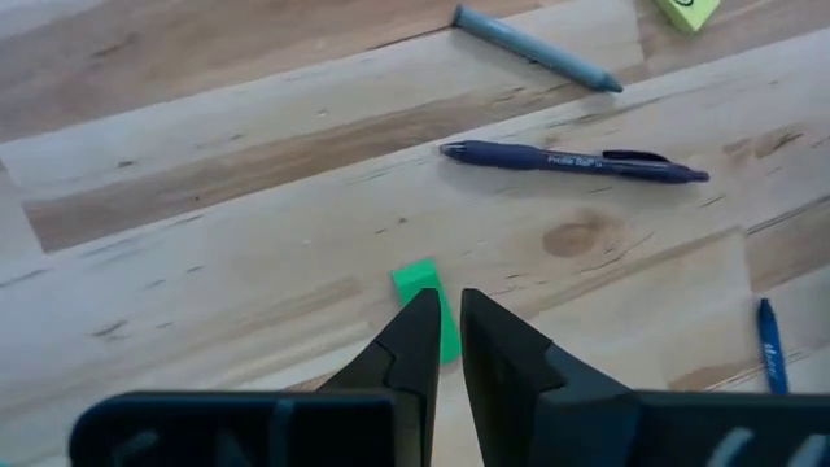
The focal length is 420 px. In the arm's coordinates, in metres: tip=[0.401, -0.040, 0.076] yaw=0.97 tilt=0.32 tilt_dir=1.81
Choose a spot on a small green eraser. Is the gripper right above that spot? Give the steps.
Small green eraser: at (418, 278)
Going straight down, the gripper lands at: (399, 258)
Offset right in the image: about 0.008 m
Offset up in the image: about -0.009 m
Image right, in the arm's axes = (cos(yaw), sin(yaw)) = (cos(0.97), sin(0.97)) = (0.565, 0.825)
Image up, in the arm's axes = (-sin(yaw), cos(yaw)) = (-0.825, 0.565)
Move = offset right * image right + offset up * image up = 0.008 * (0.565, 0.825) + (-0.009) * (-0.825, 0.565) = (0.012, 0.002) m
Goal = tip + move = (0.401, -0.040) + (0.012, 0.002) = (0.413, -0.038) m
Length of the move = sqrt(0.012^2 + 0.002^2) = 0.012 m
Lined up (within 0.02 m)? 0.012 < 0.02, so yes
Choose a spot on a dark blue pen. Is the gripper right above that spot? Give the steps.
Dark blue pen: at (571, 161)
Going straight down, the gripper lands at: (399, 258)
Offset right in the image: about 0.082 m
Offset up in the image: about 0.045 m
Image right, in the arm's axes = (cos(yaw), sin(yaw)) = (cos(0.97), sin(0.97)) = (0.565, 0.825)
Image up, in the arm's axes = (-sin(yaw), cos(yaw)) = (-0.825, 0.565)
Move = offset right * image right + offset up * image up = 0.082 * (0.565, 0.825) + 0.045 * (-0.825, 0.565) = (0.009, 0.093) m
Goal = tip + move = (0.401, -0.040) + (0.009, 0.093) = (0.410, 0.053) m
Length of the move = sqrt(0.009^2 + 0.093^2) = 0.093 m
Lined up (within 0.02 m)? 0.093 >= 0.02, so no
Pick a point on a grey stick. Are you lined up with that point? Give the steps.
Grey stick: at (534, 49)
Going straight down, the gripper lands at: (399, 258)
Offset right in the image: about 0.063 m
Offset up in the image: about 0.095 m
Image right, in the arm's axes = (cos(yaw), sin(yaw)) = (cos(0.97), sin(0.97)) = (0.565, 0.825)
Image up, in the arm's axes = (-sin(yaw), cos(yaw)) = (-0.825, 0.565)
Move = offset right * image right + offset up * image up = 0.063 * (0.565, 0.825) + 0.095 * (-0.825, 0.565) = (-0.043, 0.106) m
Goal = tip + move = (0.401, -0.040) + (-0.043, 0.106) = (0.358, 0.066) m
Length of the move = sqrt((-0.043)^2 + 0.106^2) = 0.114 m
Lined up (within 0.02 m)? 0.114 >= 0.02, so no
